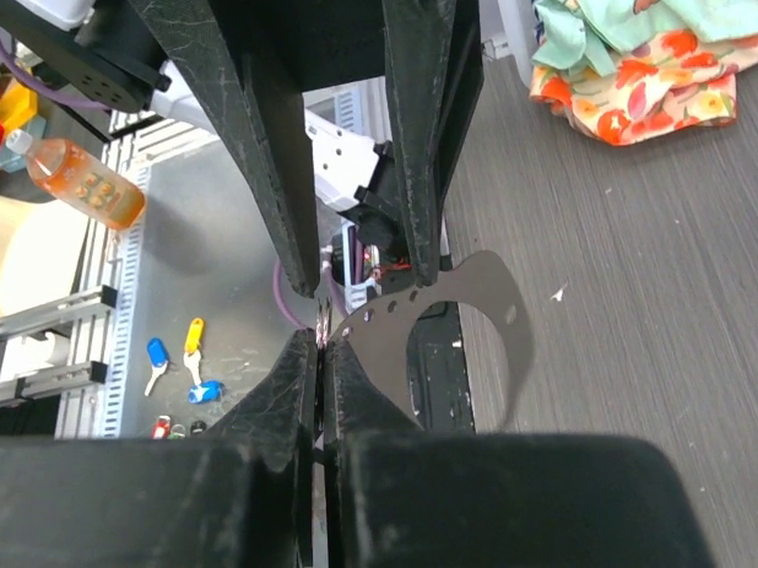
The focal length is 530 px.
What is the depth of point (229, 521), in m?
0.035
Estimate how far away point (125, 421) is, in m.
0.704
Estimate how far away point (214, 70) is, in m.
0.136
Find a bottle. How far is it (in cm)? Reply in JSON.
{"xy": [70, 174], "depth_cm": 72.6}
